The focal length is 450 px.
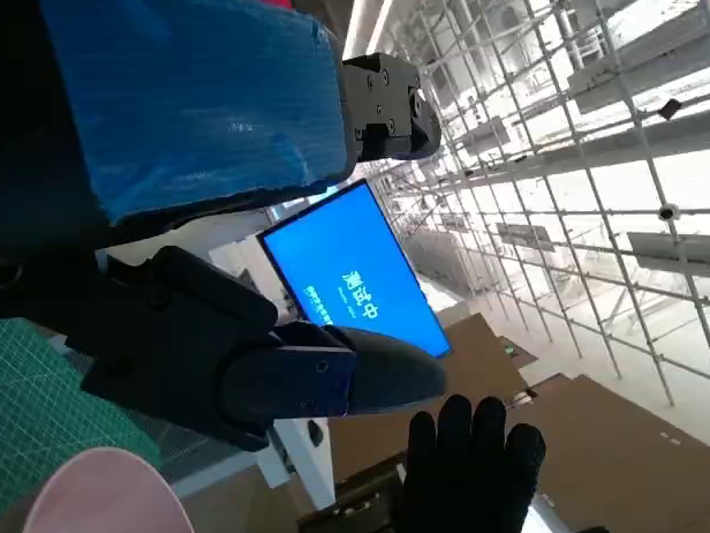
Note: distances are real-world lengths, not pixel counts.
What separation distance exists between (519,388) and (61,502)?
149.24 inches

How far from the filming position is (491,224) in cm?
491.9

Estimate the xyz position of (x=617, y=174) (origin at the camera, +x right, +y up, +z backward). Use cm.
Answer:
(179.9, 62.9, -307.5)

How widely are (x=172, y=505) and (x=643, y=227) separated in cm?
347.7

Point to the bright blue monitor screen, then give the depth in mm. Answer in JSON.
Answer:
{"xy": [354, 277], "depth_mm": 1273}

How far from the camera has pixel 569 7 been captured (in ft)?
8.918

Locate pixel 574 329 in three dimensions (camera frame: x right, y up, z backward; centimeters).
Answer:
(205.3, -58.8, -420.7)

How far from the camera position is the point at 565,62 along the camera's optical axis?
9.745ft

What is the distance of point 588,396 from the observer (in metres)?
3.141

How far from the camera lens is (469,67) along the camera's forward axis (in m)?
3.953

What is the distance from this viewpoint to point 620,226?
3.264 m

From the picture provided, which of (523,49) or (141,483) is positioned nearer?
(141,483)

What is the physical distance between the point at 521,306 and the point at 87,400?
501.5 cm

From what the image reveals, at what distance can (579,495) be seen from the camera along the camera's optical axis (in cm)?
242.6

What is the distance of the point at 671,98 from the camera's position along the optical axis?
226.0 centimetres

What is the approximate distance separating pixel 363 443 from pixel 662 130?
3005mm

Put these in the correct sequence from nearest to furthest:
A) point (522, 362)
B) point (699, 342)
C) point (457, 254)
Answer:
point (699, 342), point (522, 362), point (457, 254)

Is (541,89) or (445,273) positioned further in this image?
(445,273)
